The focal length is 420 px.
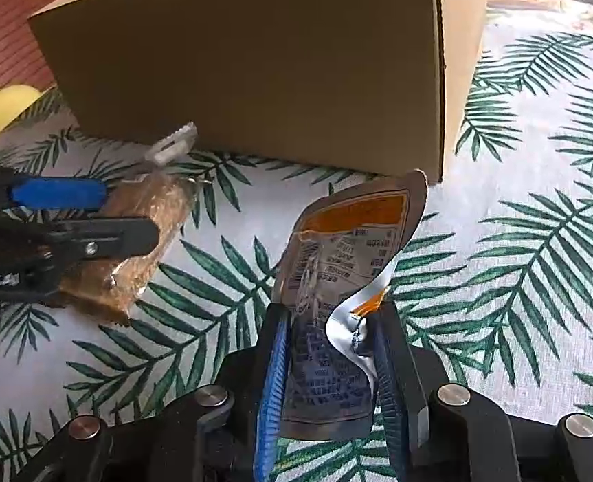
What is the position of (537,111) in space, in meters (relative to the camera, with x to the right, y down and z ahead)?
(0.156, -0.082, 0.233)

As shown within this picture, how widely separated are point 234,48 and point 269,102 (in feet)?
0.113

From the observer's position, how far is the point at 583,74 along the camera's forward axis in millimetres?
251

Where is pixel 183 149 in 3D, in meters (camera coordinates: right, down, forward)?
(-0.068, -0.054, 0.243)

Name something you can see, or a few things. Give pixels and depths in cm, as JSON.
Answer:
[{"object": "palm-leaf cloth", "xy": [581, 246], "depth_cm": 16.3}, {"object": "orange-striped pouch", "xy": [341, 294], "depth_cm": 11.2}]

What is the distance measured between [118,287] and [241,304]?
0.202ft

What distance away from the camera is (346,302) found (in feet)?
0.360

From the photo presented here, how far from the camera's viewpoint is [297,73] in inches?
7.50

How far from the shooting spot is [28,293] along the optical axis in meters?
0.126

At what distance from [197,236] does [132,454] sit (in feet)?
0.524

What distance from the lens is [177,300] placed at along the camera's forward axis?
19.6cm

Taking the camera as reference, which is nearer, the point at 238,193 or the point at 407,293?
the point at 407,293

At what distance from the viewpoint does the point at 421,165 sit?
0.202 m

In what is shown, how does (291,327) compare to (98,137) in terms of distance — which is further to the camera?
(98,137)

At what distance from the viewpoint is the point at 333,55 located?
174 mm

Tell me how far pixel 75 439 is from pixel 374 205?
0.102m

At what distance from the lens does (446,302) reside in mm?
164

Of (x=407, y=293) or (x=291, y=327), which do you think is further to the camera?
(x=407, y=293)
